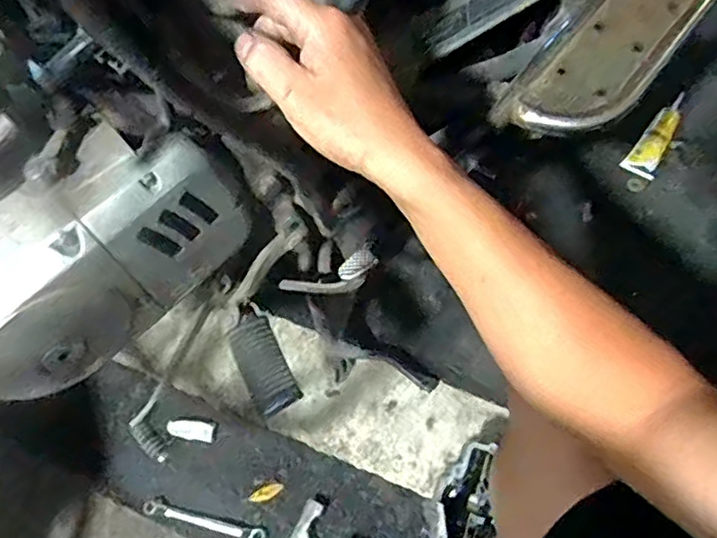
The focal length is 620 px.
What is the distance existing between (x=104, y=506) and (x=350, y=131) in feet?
2.260

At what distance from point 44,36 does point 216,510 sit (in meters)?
0.598

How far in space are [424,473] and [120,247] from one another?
0.520m

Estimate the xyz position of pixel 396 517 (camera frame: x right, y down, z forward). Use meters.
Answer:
(0.049, 0.314, 0.781)

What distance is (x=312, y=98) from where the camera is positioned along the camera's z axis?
0.344 meters

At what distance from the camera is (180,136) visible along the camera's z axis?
0.484 meters

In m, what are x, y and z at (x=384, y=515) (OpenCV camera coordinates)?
(0.034, 0.313, 0.784)

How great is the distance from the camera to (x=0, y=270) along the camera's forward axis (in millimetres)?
453

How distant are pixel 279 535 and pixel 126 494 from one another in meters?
0.212

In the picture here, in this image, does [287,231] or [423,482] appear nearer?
[287,231]

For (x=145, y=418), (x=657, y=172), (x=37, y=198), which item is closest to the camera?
(x=37, y=198)

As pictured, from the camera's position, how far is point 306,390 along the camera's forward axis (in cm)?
88.4

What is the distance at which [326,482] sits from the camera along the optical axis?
2.660 ft

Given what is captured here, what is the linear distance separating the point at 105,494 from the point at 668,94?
1168 millimetres

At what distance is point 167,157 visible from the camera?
476mm

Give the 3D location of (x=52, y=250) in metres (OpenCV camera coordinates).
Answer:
(-0.216, -0.013, 0.459)

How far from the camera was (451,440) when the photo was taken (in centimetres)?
83.6

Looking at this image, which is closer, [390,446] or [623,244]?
[390,446]

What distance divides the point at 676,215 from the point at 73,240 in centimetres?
91.3

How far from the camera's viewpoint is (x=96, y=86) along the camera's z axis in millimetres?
472

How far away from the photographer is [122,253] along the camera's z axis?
48.3cm

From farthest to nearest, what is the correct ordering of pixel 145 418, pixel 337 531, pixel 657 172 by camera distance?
pixel 657 172
pixel 337 531
pixel 145 418
